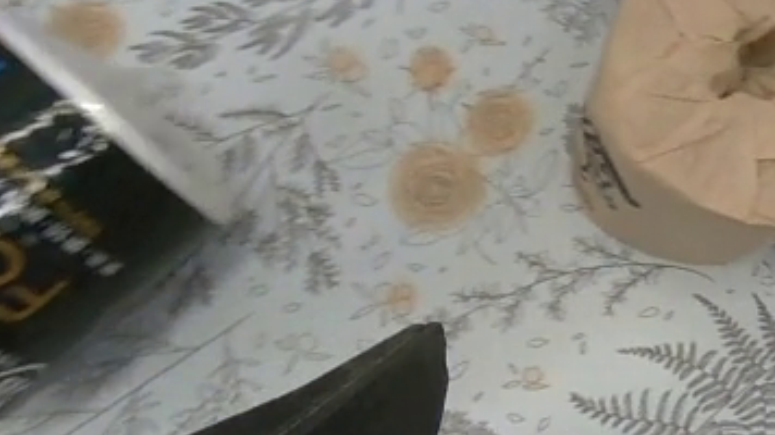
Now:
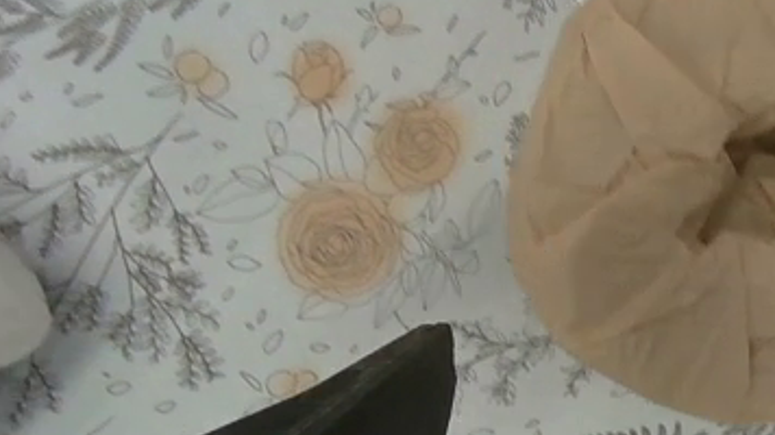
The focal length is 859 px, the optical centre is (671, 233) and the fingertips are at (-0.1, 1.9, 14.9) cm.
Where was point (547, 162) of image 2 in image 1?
[621, 43]
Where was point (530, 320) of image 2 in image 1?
[578, 254]
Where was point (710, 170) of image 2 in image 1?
[728, 49]
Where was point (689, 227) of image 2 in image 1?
[715, 86]
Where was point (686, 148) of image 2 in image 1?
[713, 34]
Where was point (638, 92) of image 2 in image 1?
out of view
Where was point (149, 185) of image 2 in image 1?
[300, 140]
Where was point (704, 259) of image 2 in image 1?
[725, 104]
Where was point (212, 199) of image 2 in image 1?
[346, 151]
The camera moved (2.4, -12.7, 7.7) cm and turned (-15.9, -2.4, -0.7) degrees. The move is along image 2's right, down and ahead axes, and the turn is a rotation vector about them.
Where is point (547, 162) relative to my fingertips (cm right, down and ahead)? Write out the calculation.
Same point in image 1: (621, 43)
Lens distortion: small
Corrected for the turn = (621, 43) rotated by (15.9, 2.4, 0.7) degrees = (658, -231)
Shift in y = -231 - 162 = -393 px
Pixels from centre = -231 - 233 = -464 px
Depth = (focal length · move down - pixels from centre · move ahead) / shift = (859 · (-12.7) - (-464) · 7.7) / (-393) = (-10909.3 - (-3572.8)) / (-393) = -7336.5 / (-393) = 18.7 cm
Right of the camera = (x - centre x) · depth / focal length = (547 - 671) · 18.7 / 859 = -2.7 cm
Down from the camera = (y - centre y) · depth / focal length = (162 - 233) · 18.7 / 859 = -1.5 cm
From the fingertips = (right, down, depth) - fingertips = (-2.7, -1.5, 18.7) - (-0.1, 1.9, 14.9) = (-2.6, -3.4, 3.8) cm
Between the fingers? no
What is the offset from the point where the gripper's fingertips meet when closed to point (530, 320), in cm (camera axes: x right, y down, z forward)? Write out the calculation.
Same point in image 1: (578, 254)
Lens distortion: small
Corrected for the turn = (578, 254) rotated by (15.9, 2.4, 0.7) degrees = (613, 10)
Shift in y = 10 - 320 = -310 px
Pixels from centre = 10 - 233 = -223 px
Depth = (focal length · move down - pixels from centre · move ahead) / shift = (859 · (-12.7) - (-223) · 7.7) / (-310) = (-10909.3 - (-1717.1)) / (-310) = -9192.2 / (-310) = 29.7 cm
Right of the camera = (x - centre x) · depth / focal length = (530 - 671) · 29.7 / 859 = -4.9 cm
Down from the camera = (y - centre y) · depth / focal length = (320 - 233) · 29.7 / 859 = 3.0 cm
From the fingertips = (right, down, depth) - fingertips = (-4.9, 3.0, 29.7) - (-0.1, 1.9, 14.9) = (-4.8, 1.1, 14.8) cm
Between the fingers? no
